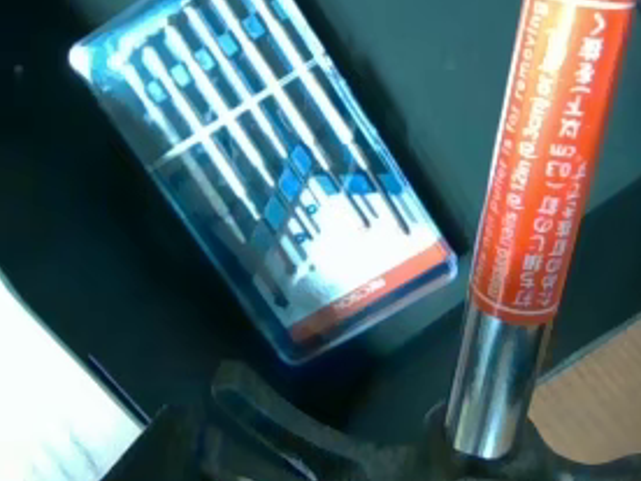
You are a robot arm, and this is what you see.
1. The spot at <572, 10> vs the spot at <330, 328>: is the first one farther from the camera?
[a] No
[b] Yes
a
2. How far is the spot at <605, 29> located from the spot at <12, 456>?
[a] 6.3 cm
[b] 30.8 cm
[c] 10.7 cm
[d] 18.1 cm
b
3. Distance of the spot at <514, 356> from the lens?
[a] 16.0 cm
[b] 8.9 cm
b
4. Say how much deeper the spot at <12, 456> sits than the spot at <605, 29>.
[a] 24.5 cm
[b] 41.6 cm
a
5. Is distance camera to the spot at <340, 338> smaller than 10 cm?
[a] Yes
[b] No
b
6. How far away does the spot at <618, 235> sit from the point where this was shot?
[a] 10.5 cm
[b] 4.9 cm
[c] 22.2 cm
[d] 2.3 cm
c
